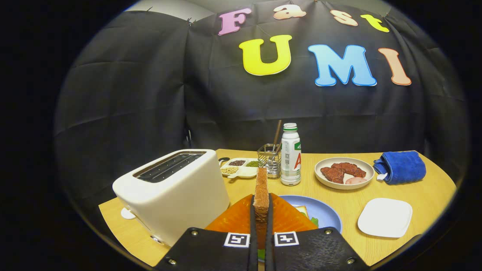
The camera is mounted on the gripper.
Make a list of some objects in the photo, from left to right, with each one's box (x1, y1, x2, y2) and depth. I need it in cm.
white toaster: [113, 149, 229, 246], 14.8 cm
white divided tray: [220, 158, 258, 179], 51.5 cm
yellow letter U: [239, 35, 292, 76], 74.6 cm
metal mesh basket: [257, 144, 281, 179], 49.0 cm
blue plate: [279, 195, 343, 234], 23.5 cm
white bottle: [280, 123, 301, 186], 41.4 cm
blue letter M: [308, 44, 377, 86], 54.7 cm
white bowl: [314, 157, 374, 190], 37.6 cm
cooked meat patty: [320, 167, 344, 184], 41.0 cm
cooked meat patty: [331, 163, 366, 178], 42.9 cm

